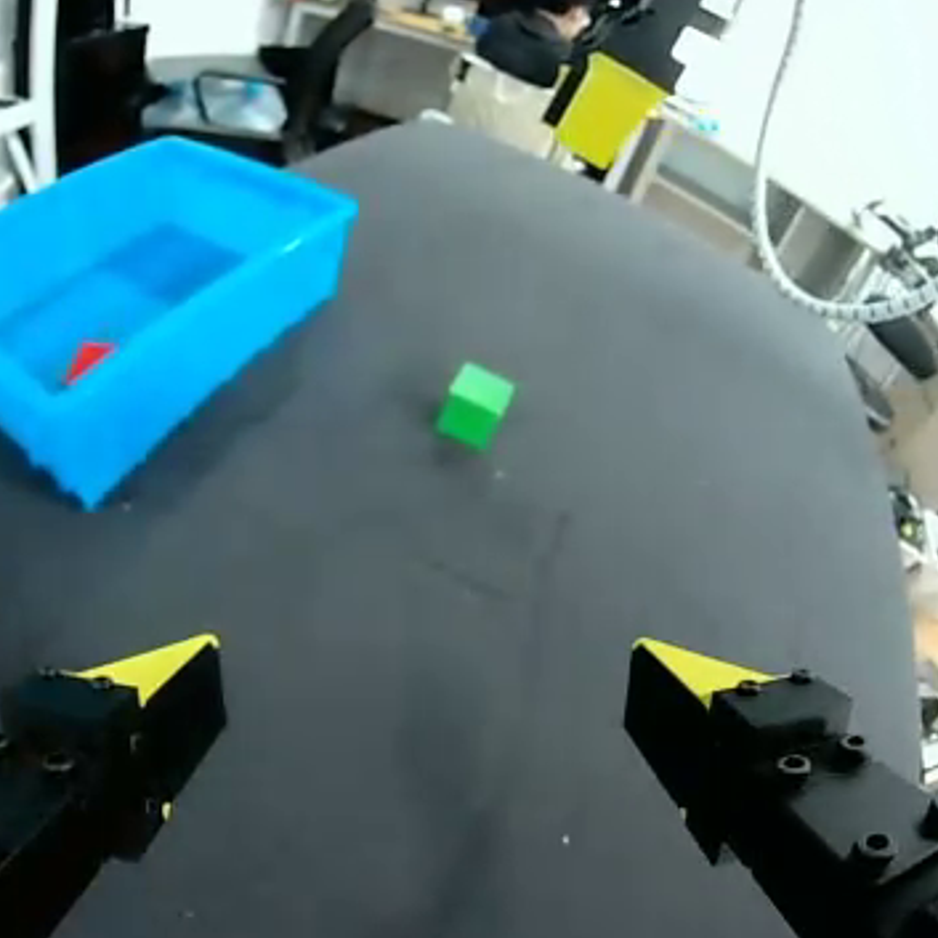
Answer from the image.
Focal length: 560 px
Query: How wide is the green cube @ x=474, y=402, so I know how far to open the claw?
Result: 3.3 cm
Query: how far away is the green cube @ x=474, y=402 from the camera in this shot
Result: 29.0 cm
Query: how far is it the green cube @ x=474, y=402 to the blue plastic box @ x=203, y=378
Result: 13.9 cm
